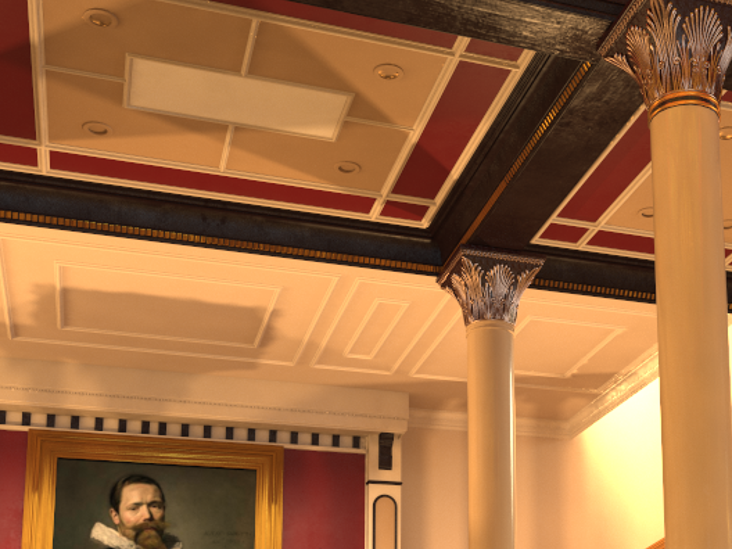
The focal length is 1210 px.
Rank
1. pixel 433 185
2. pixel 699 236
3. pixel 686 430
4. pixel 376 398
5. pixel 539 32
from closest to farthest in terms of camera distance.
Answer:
pixel 686 430 → pixel 699 236 → pixel 539 32 → pixel 433 185 → pixel 376 398

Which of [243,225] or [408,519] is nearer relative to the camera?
[243,225]

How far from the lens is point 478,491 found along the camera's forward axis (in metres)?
8.59

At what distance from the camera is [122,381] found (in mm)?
12964

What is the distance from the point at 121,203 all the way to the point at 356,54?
96.3 inches

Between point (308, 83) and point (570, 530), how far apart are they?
7.89 metres

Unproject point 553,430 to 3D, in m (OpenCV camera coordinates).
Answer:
(2.24, 1.81, 14.48)

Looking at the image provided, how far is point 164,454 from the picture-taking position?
13.1m

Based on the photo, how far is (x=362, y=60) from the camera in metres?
7.62

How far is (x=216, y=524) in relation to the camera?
12.9 meters

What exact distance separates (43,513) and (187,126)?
226 inches

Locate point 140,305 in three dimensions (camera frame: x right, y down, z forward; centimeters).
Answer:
(-199, 32, 1148)

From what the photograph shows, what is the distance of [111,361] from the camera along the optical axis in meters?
12.8

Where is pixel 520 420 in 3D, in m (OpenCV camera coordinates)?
(1.82, 1.69, 14.41)

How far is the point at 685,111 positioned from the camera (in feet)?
20.3

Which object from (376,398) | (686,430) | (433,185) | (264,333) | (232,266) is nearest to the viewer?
(686,430)

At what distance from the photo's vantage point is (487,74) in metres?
7.67

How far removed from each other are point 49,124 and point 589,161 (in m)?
3.41

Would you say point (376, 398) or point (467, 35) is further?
point (376, 398)

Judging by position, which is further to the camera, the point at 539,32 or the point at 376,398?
the point at 376,398

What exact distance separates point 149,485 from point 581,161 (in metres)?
6.85

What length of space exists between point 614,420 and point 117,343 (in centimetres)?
600

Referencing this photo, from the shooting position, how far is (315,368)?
1291 cm
